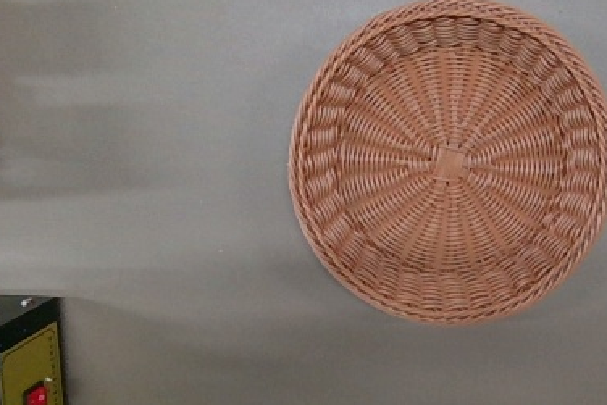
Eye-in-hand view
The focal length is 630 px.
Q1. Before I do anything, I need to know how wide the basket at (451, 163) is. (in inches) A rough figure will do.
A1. 12 inches

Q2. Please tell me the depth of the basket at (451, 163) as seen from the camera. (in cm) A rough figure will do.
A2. 61 centimetres

